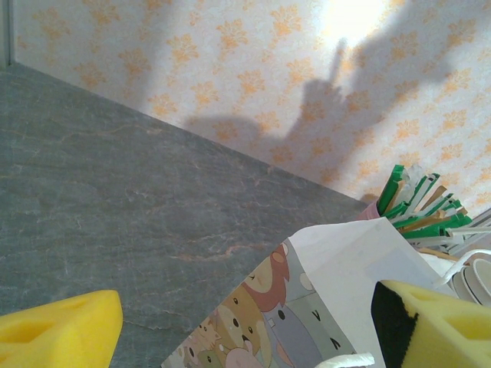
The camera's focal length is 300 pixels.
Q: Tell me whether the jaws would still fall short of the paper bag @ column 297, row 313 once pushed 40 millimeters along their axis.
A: yep
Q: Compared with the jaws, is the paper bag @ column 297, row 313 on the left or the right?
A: Hmm, right.
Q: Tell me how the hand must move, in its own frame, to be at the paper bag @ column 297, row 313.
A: You'd move 29 millimeters to the right, 67 millimeters down and 52 millimeters forward.
